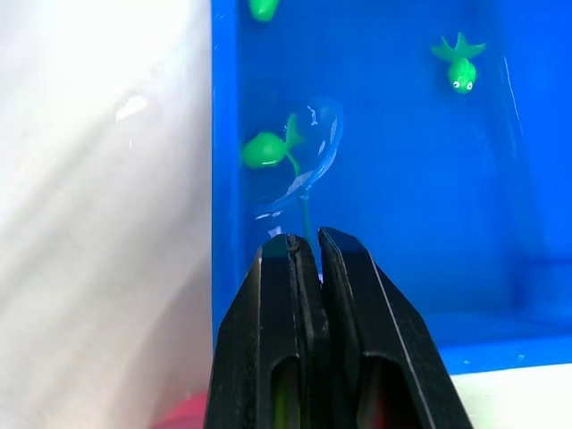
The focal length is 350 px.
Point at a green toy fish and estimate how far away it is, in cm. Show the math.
Location: (461, 73)
Opposite edges: (431, 49), (476, 70)
Apparent size = √((476 − 431)² + (70 − 49)²) = 50 px
Physical size ≈ 2.9 cm
Depth = focal length × physical size / apparent size = 350 × 2.9 / 50 = 20.3 cm
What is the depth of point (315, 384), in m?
0.061
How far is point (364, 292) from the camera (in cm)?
6.4
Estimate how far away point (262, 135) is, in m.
0.195
